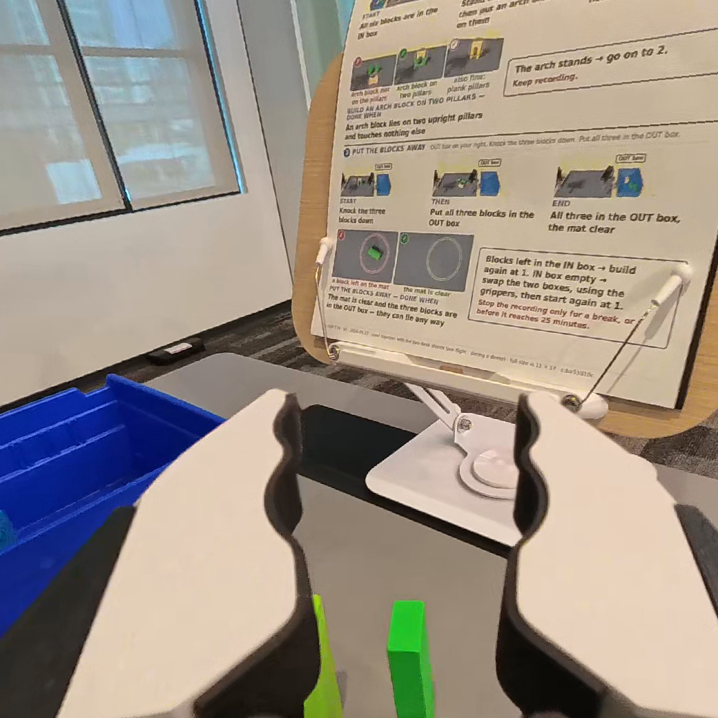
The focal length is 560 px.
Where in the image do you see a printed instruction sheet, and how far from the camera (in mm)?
(540, 85), 344 mm

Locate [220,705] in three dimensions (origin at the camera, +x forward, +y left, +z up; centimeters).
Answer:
(6.2, 1.6, -4.0)

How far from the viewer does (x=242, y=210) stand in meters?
3.56

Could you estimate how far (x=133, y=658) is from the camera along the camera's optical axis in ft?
0.22

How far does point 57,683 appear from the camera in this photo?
6.5 cm

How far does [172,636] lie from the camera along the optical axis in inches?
2.73

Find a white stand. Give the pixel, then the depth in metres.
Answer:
(440,480), 0.487 metres

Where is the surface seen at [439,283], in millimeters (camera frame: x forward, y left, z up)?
(388, -58, 49)

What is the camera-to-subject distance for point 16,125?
108.87 inches

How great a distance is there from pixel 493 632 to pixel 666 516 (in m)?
0.29

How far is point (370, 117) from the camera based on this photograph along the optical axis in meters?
0.43

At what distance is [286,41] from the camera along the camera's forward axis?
324.5 cm

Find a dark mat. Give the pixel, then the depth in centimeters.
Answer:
[397, 565], 40.0 centimeters

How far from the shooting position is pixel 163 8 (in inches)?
125.44
